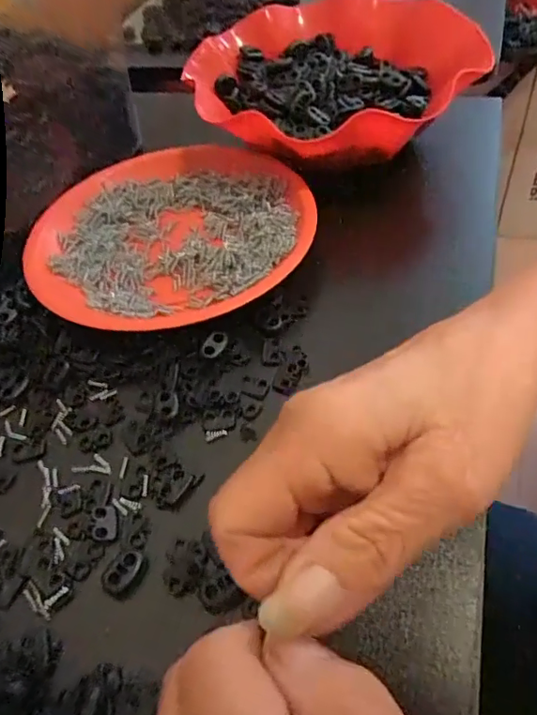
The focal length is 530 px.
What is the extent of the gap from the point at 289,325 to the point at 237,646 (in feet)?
0.719

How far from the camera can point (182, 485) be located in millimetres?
269

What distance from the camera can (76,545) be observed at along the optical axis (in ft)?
0.844

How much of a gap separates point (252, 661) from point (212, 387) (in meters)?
0.191

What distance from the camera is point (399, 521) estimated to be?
0.142 metres

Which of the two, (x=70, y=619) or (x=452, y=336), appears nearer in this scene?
(x=452, y=336)

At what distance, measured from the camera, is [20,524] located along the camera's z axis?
0.884ft

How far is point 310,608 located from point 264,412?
0.535 feet

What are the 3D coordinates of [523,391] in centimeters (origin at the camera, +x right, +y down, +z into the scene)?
(7.7, 1.0, 16.0)

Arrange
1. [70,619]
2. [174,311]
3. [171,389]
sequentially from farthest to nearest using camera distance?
[174,311] > [171,389] > [70,619]

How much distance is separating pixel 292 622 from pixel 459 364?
0.090 meters

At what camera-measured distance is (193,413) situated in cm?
29.8

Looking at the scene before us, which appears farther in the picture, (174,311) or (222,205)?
(222,205)

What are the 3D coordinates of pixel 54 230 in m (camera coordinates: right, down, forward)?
(-0.156, -0.093, 0.388)

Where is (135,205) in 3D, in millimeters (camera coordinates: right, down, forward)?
(-105, -120, 421)

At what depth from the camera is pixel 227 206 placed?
40.0 centimetres

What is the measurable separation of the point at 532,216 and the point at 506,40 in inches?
17.79

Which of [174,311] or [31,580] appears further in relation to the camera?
[174,311]

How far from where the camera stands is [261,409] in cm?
29.8

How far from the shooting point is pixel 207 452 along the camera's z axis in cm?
28.1

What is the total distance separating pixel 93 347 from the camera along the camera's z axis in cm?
33.2

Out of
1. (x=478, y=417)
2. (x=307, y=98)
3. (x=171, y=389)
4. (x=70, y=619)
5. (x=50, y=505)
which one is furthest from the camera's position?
(x=307, y=98)

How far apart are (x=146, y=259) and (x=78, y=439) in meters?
0.146
